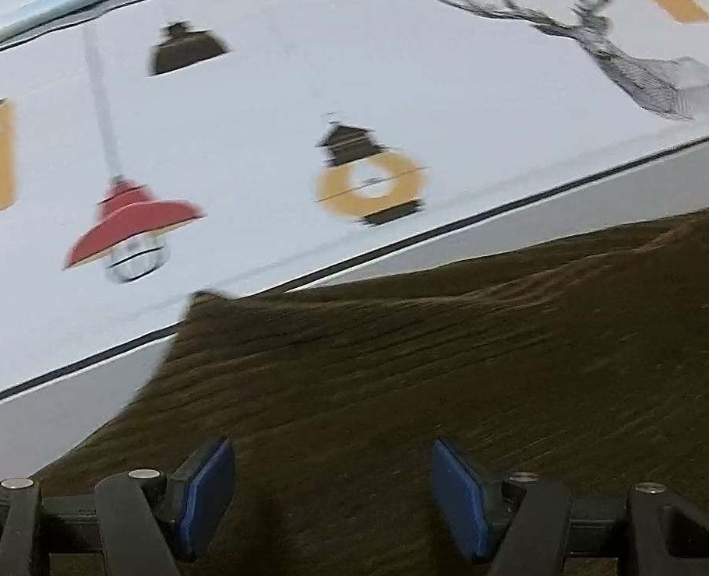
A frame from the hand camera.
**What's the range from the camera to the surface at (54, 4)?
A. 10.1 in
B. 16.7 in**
B. 16.7 in

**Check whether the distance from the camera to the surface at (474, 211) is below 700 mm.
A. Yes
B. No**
A. Yes

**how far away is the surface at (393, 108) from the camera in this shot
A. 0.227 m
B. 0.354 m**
B. 0.354 m

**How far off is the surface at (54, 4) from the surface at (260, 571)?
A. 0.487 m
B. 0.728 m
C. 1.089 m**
A. 0.487 m

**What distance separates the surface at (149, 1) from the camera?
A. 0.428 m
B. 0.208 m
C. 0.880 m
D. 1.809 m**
A. 0.428 m

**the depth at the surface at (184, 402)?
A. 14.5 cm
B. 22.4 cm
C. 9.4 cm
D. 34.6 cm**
B. 22.4 cm

